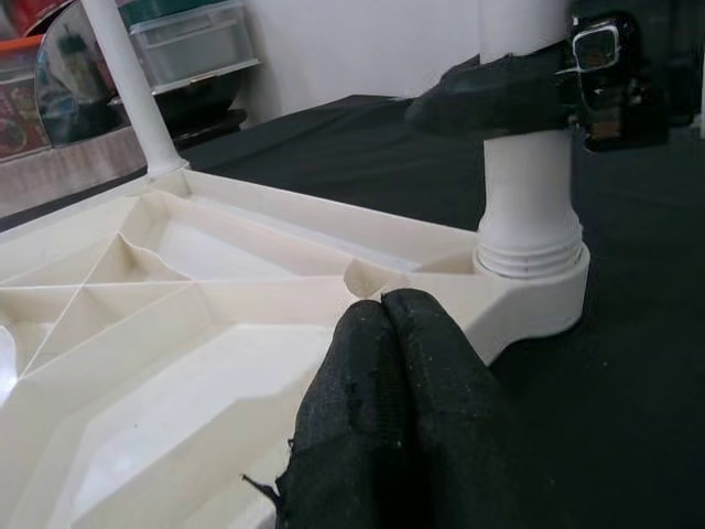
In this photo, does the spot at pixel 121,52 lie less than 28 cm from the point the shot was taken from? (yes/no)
No
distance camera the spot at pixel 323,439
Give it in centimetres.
6.0 cm
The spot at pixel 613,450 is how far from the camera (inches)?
6.7 in
